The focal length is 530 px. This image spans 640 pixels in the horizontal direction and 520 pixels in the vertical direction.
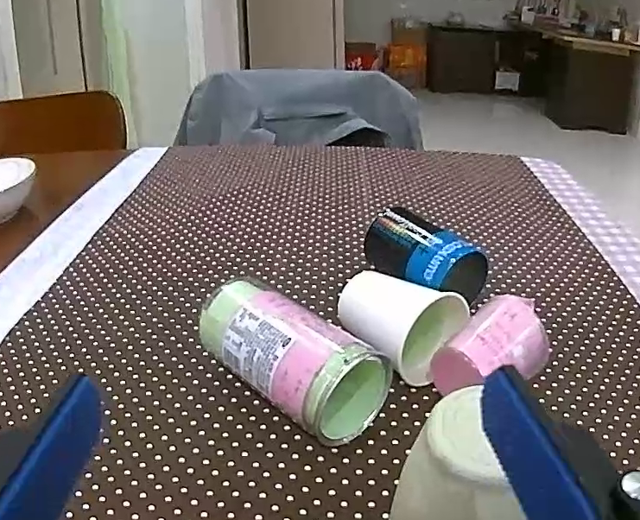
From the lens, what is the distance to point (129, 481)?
11.74 inches

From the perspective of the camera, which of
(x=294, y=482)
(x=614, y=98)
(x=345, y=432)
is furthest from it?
(x=614, y=98)

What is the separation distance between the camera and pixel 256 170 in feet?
2.539

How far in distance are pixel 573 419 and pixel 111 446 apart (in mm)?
323

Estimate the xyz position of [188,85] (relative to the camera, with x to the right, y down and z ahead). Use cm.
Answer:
(-61.7, -82.7, 236.6)

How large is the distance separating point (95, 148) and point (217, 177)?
0.416 m

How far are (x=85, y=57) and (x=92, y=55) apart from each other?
36 mm

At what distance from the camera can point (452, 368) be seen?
350 millimetres

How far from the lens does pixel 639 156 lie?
323.4cm

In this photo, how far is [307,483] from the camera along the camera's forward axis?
30.6 cm

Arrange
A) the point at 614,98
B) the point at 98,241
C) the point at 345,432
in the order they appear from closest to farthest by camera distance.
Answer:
the point at 345,432 → the point at 98,241 → the point at 614,98

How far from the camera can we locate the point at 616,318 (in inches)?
17.57

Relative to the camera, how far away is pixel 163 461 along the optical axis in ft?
1.037

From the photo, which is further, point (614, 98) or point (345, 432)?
point (614, 98)

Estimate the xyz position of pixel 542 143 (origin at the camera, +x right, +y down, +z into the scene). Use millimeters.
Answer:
(1535, -776, 3355)

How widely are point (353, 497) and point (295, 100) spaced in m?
0.905

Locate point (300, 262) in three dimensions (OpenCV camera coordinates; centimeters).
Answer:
(-2.0, 0.2, 54.1)

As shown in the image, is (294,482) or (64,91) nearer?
(294,482)

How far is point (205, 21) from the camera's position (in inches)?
89.65

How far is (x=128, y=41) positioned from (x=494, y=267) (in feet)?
7.343

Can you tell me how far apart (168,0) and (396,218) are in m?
2.158

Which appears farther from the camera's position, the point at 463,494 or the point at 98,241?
the point at 98,241

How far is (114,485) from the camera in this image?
0.294 metres
